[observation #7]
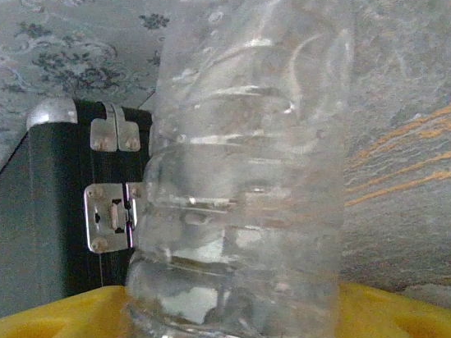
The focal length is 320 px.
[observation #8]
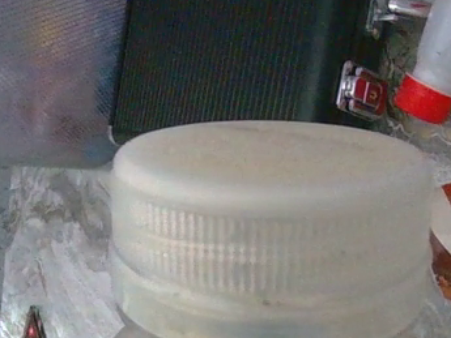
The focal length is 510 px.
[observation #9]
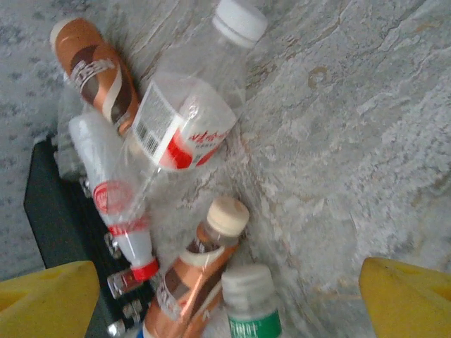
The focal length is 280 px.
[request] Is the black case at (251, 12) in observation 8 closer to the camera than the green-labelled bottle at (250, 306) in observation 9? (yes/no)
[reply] No
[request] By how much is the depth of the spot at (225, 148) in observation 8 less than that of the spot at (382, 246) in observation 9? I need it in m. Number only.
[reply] 0.084
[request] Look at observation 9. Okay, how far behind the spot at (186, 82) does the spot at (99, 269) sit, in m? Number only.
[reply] 0.157
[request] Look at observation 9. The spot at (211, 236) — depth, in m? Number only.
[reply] 0.217
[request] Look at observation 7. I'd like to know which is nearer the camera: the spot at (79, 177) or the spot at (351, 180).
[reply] spot at (351, 180)
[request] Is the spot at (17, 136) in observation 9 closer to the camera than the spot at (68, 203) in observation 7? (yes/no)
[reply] No
